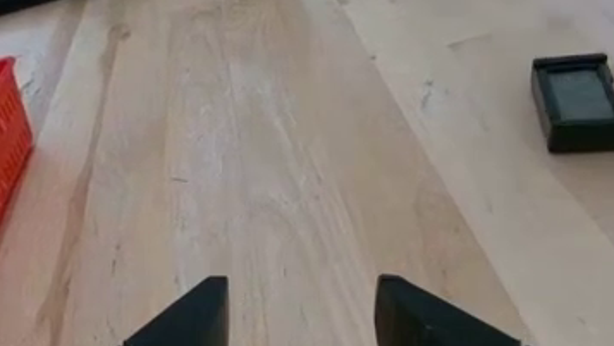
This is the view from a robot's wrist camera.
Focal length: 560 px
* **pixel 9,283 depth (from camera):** 10.4 inches
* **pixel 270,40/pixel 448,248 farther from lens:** pixel 270,40
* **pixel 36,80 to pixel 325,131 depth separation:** 5.0 inches
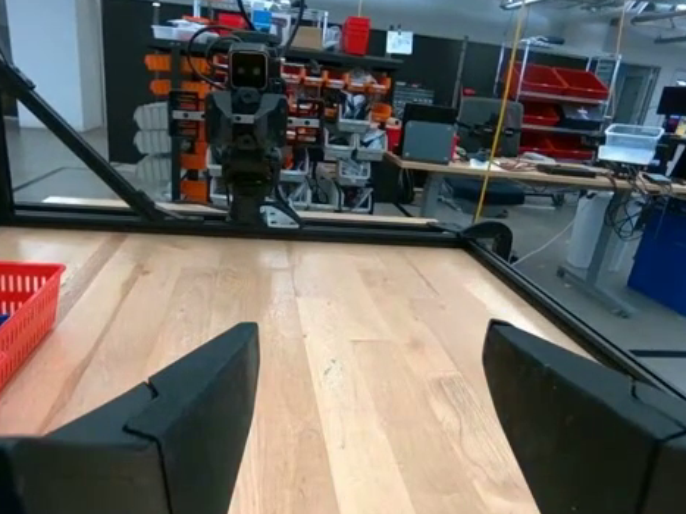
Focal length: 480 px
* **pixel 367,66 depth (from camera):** 90.8 inches
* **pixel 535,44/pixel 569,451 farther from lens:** pixel 535,44
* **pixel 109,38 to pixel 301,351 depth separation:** 123.3 inches
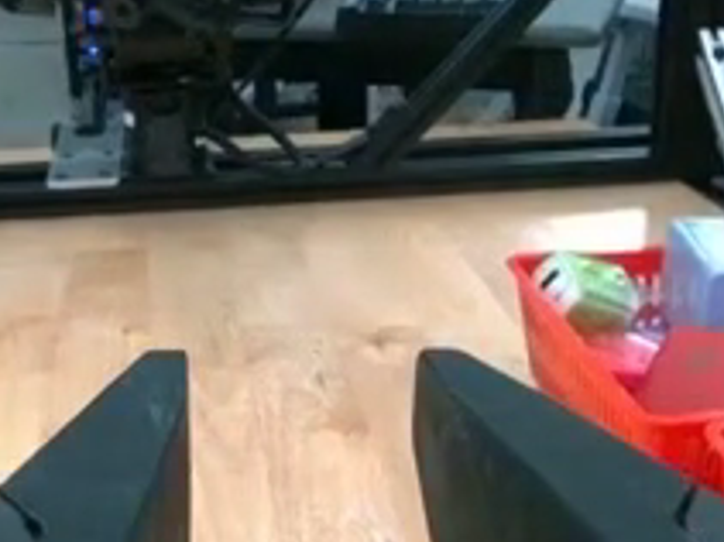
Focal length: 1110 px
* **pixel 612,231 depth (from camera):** 28.2 inches
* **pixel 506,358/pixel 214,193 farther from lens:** pixel 214,193
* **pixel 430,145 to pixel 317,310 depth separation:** 8.3 inches
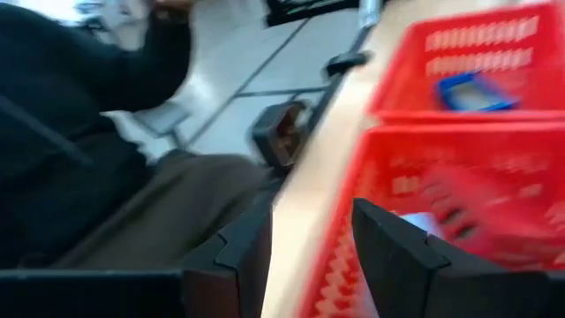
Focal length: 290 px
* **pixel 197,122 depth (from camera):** 90.7 inches
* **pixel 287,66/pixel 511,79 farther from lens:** pixel 287,66
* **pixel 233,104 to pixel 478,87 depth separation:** 82.0 inches
